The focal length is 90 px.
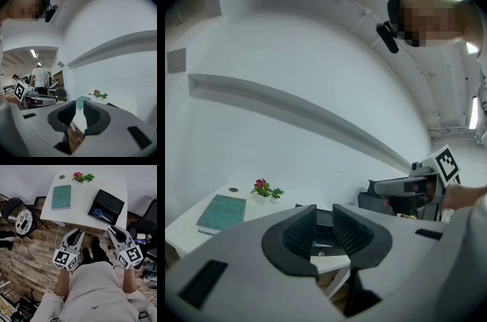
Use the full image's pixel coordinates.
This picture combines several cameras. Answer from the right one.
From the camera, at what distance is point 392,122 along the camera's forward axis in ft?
3.395

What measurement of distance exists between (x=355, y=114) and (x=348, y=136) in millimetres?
223

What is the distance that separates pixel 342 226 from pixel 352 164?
2.974ft

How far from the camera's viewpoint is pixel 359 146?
96.7cm

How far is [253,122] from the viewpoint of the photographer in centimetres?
57.1

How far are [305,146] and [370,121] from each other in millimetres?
649

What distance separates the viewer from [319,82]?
0.595 m

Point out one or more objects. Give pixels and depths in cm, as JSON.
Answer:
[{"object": "box", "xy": [324, 222], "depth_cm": 40.2}]

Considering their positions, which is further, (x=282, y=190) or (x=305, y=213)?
(x=282, y=190)

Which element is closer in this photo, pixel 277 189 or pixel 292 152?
pixel 277 189

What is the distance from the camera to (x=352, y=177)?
969mm

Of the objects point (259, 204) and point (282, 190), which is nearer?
point (259, 204)

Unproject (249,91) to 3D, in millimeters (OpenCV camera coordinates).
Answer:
(-585, -531, 506)

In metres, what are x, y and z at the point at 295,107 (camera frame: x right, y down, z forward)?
(-0.243, -0.429, 0.676)

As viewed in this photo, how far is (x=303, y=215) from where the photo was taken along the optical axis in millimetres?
82

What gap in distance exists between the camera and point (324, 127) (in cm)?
79.6

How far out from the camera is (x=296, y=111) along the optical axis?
687 millimetres

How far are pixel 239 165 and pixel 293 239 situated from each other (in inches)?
31.20
